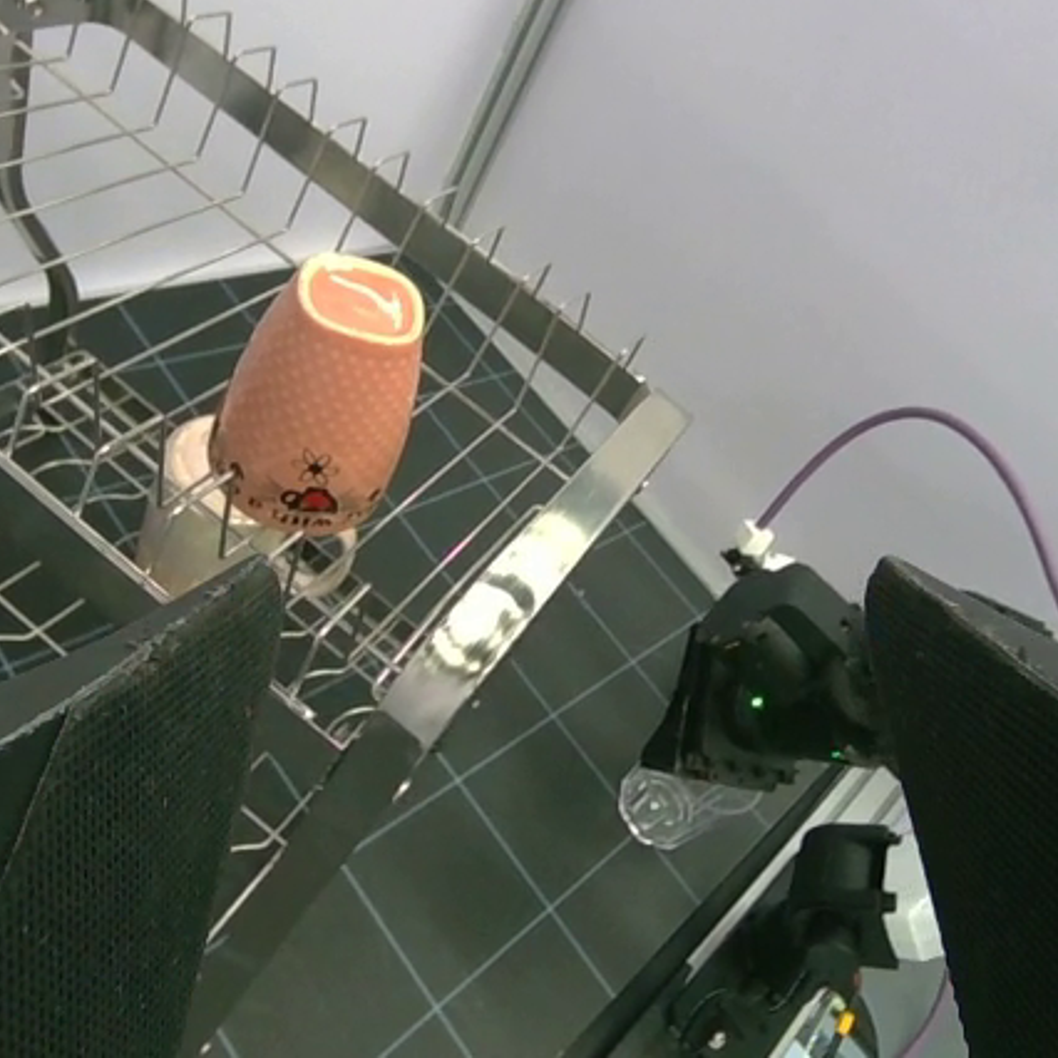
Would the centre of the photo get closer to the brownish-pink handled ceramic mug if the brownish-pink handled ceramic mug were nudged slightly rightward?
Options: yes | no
yes
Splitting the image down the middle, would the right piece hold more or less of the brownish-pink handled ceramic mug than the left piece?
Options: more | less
less
